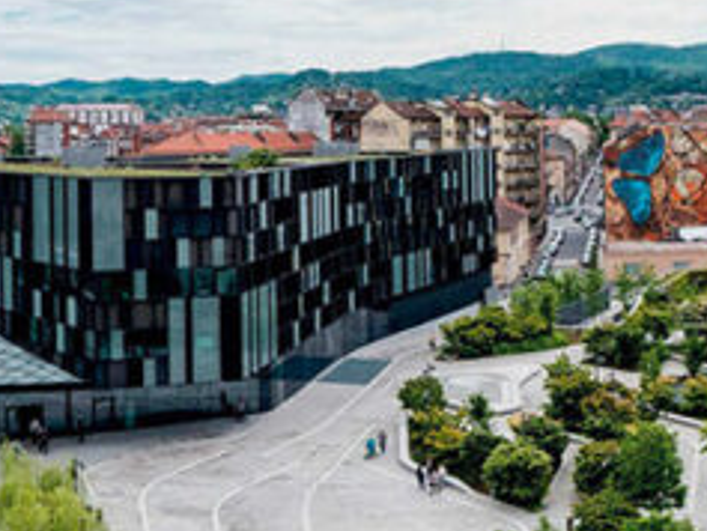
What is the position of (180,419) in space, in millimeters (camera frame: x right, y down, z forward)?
(-8459, 7897, 77981)

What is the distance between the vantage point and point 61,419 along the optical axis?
76.6m

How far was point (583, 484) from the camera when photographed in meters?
57.4

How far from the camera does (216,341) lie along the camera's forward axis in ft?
251

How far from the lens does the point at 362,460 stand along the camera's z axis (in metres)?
68.6

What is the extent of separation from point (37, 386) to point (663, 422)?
102 feet

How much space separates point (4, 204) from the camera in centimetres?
8042

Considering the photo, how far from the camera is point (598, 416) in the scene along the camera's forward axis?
222 ft

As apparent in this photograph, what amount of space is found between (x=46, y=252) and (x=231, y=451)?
14998 mm

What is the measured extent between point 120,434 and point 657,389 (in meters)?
27.5

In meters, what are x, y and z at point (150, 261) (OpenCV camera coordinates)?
(-9.59, -0.16, 75.58)

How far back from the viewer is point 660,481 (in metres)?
52.9

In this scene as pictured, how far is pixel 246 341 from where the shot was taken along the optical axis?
77.8 metres

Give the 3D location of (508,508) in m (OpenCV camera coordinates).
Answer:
(6.40, 9.84, 59.62)

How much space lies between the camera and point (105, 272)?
75642mm
